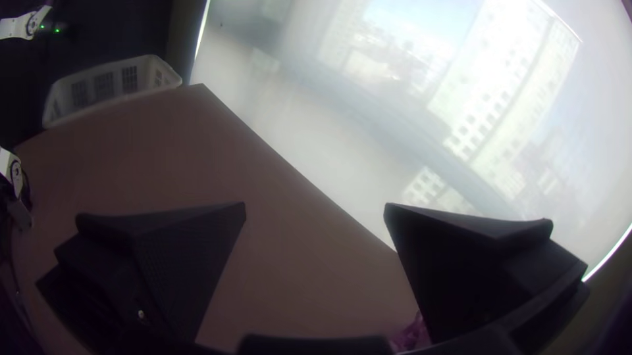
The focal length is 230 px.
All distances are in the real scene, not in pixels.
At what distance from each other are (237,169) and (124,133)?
0.328 metres

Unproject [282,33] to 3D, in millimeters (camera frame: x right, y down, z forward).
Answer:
(-114, -389, 669)

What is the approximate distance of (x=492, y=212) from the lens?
472mm

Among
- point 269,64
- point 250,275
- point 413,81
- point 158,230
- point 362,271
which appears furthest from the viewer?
point 269,64

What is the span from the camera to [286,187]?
0.513 m

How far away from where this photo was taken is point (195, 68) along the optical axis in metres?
1.013

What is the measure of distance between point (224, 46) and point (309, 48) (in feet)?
1.455

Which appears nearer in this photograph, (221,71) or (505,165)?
(505,165)

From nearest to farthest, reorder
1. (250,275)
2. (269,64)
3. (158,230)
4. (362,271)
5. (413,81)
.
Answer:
(158,230) < (250,275) < (362,271) < (413,81) < (269,64)

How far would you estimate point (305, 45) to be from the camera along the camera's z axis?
0.640 m

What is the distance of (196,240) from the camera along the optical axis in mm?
62

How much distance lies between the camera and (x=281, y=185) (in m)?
0.511

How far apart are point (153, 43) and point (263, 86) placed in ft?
3.804

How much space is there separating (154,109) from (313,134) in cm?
50.3

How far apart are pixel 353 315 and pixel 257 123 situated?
71.8 cm

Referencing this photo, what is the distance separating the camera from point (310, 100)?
0.689 meters

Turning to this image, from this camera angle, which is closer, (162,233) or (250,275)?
(162,233)

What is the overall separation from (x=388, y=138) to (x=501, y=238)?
1.905 feet

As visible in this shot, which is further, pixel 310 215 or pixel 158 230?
pixel 310 215

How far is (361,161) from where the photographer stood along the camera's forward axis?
25.92 inches

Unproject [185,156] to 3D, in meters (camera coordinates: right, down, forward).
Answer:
(-0.303, 0.012, 0.459)

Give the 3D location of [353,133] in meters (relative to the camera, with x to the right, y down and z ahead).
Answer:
(0.107, -0.050, 0.648)

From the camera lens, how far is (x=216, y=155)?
0.502 metres
